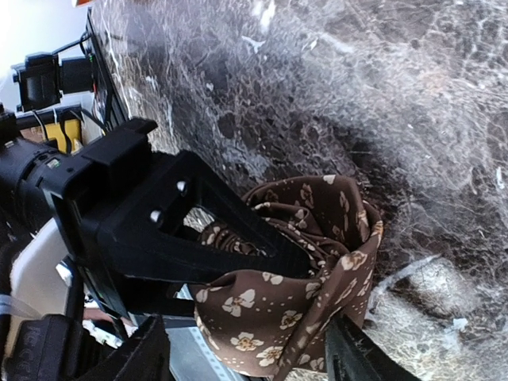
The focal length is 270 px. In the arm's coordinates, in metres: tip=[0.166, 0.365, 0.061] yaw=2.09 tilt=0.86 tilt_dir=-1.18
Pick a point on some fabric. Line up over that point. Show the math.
Fabric: pixel (263, 321)
Where the gripper would land: (247, 328)
Gap right in the image ≈ 0.008 m
Gap up in the image ≈ 0.012 m
Image right, in the arm's axes = (cos(yaw), sin(yaw)) = (cos(2.09), sin(2.09)) = (-0.496, 0.868)
Image up, in the arm's axes = (-sin(yaw), cos(yaw)) = (-0.868, -0.496)
Move = gap right · image right + gap up · image up = 0.008 · (-0.496, 0.868) + 0.012 · (-0.868, -0.496) = (-0.014, 0.001) m
Goal = tip + move = (0.166, 0.365) + (-0.014, 0.001) = (0.152, 0.366) m
Length of the move = √((-0.014)² + 0.001²) = 0.014 m
Lined up before the move (within 0.02 m)? 0.014 < 0.02, so yes
